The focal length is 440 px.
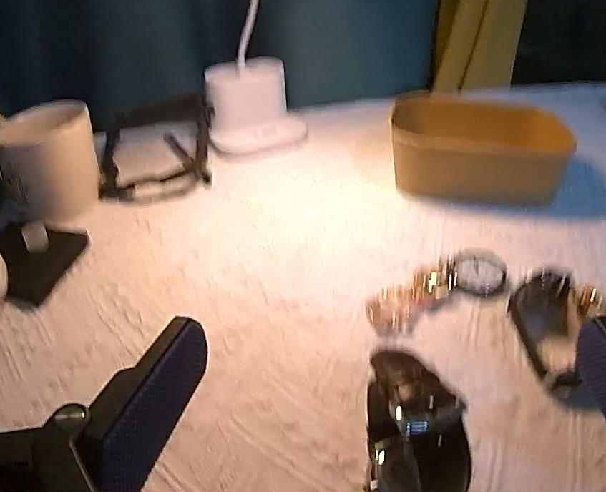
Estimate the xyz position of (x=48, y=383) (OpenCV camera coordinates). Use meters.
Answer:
(-0.155, 0.085, 0.222)

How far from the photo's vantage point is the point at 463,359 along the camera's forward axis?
23.1 centimetres

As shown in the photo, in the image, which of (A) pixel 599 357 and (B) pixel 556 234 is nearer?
(A) pixel 599 357

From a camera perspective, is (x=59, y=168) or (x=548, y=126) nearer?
(x=59, y=168)

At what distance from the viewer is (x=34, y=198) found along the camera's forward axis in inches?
12.98

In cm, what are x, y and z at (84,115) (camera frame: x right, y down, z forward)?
(-19.6, -10.5, 34.1)

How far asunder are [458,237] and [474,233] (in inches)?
0.64

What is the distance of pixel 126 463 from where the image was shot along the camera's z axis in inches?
2.96

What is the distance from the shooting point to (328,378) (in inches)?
9.04

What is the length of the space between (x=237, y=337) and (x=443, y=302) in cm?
12.9

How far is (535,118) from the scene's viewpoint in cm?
38.3

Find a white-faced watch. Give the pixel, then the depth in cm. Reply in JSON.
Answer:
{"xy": [478, 269], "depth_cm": 28.2}

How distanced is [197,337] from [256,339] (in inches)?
5.80

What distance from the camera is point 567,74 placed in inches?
38.67

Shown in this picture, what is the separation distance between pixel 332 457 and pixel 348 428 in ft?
0.059

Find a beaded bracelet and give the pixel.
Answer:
(398, 302)

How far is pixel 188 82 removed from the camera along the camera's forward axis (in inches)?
19.70

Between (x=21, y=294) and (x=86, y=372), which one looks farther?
(x=21, y=294)

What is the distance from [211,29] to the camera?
0.471m

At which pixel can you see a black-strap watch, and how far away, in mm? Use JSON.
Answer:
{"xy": [416, 434], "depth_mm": 136}
